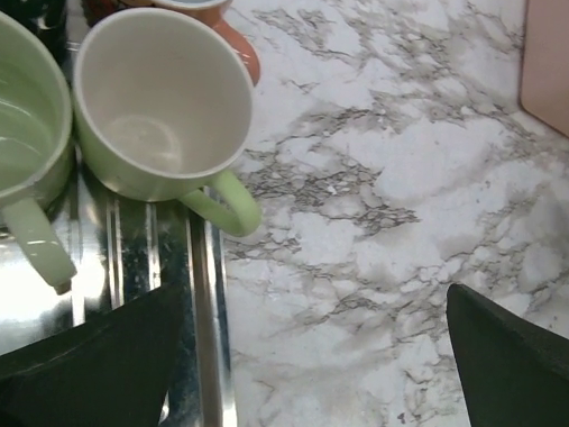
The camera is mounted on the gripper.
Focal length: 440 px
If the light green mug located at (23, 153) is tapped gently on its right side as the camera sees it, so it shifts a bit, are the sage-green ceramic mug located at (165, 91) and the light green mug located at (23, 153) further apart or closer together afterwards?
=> further apart
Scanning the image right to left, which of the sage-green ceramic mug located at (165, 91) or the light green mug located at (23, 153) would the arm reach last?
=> the light green mug
